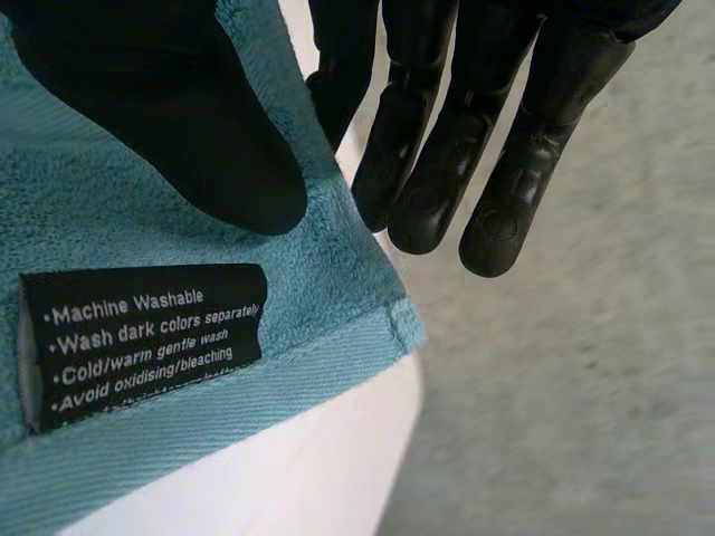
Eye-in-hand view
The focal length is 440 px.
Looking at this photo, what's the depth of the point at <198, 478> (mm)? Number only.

207

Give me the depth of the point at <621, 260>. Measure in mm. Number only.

487

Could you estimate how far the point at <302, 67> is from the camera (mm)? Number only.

446

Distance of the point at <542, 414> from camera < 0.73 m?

Yes

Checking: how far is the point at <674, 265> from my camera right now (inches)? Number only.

18.5

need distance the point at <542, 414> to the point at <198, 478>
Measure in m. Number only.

0.483

